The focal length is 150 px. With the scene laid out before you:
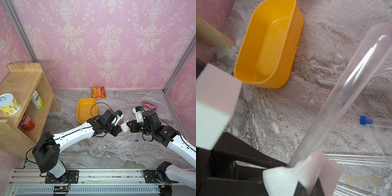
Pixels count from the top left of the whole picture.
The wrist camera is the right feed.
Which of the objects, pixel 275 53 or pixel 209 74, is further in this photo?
pixel 275 53

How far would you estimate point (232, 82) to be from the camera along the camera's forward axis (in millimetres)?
85

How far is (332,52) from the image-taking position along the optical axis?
13.61 inches

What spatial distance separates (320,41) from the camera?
1.234ft

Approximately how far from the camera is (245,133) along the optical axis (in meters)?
0.428

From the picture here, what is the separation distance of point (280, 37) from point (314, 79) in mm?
192

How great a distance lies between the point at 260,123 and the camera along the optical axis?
0.408 meters

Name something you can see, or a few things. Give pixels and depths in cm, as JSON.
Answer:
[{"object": "folded white wipe", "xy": [285, 186], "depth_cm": 11.0}]

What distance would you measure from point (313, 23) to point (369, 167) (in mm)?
355

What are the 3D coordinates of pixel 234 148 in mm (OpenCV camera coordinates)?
(-53, 43, 136)

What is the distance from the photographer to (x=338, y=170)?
0.105 metres

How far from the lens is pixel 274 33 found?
484 mm

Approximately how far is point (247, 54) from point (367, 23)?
334 millimetres

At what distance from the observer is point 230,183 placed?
0.373ft

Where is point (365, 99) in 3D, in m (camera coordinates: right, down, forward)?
(0.140, 0.002, 0.274)

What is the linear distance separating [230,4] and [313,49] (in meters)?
0.584

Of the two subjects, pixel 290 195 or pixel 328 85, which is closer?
pixel 290 195

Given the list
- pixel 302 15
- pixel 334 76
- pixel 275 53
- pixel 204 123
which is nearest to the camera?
pixel 204 123
